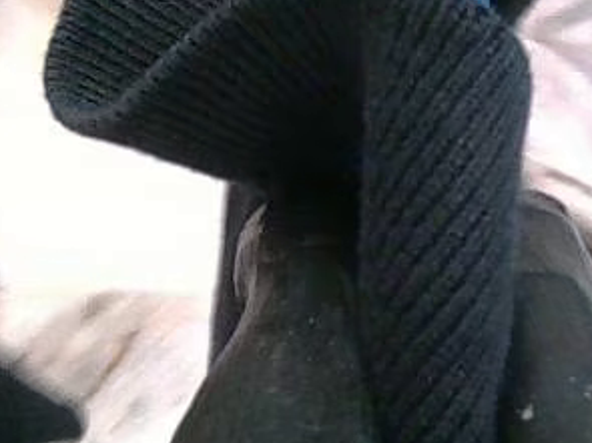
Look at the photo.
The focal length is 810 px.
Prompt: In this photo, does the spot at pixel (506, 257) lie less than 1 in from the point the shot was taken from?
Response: No

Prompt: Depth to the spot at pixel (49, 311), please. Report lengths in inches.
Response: 35.4 in

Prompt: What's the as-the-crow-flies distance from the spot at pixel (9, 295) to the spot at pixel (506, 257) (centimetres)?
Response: 91.9 cm

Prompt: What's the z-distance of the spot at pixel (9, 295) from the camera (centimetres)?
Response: 91.2 cm

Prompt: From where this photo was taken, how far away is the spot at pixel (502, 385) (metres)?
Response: 0.059 m

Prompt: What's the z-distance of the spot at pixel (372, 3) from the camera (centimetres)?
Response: 6.2 cm

